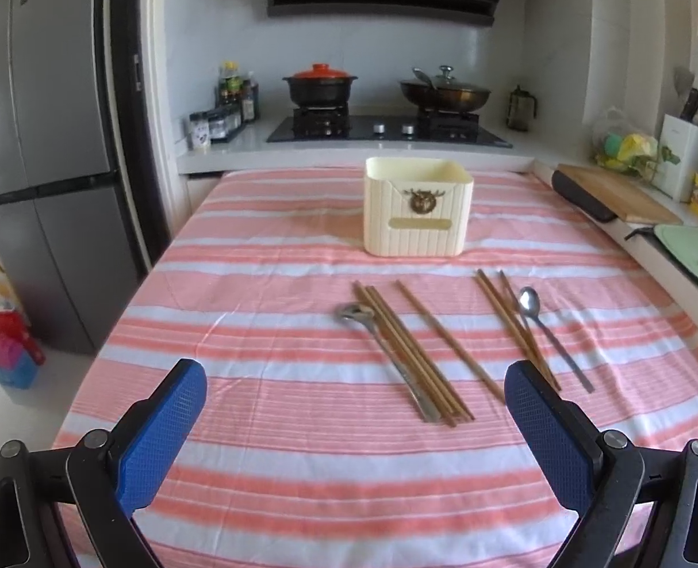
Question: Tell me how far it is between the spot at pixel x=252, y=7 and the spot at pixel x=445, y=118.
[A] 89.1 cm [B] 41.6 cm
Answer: [A] 89.1 cm

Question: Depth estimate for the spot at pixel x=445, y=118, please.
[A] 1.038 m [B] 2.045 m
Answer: [A] 1.038 m

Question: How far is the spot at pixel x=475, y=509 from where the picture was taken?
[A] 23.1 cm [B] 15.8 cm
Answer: [A] 23.1 cm

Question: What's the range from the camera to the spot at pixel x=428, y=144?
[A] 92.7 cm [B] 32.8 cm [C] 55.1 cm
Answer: [A] 92.7 cm

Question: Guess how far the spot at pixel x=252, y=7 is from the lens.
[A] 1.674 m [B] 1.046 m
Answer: [B] 1.046 m

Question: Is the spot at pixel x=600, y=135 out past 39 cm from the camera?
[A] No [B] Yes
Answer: [B] Yes

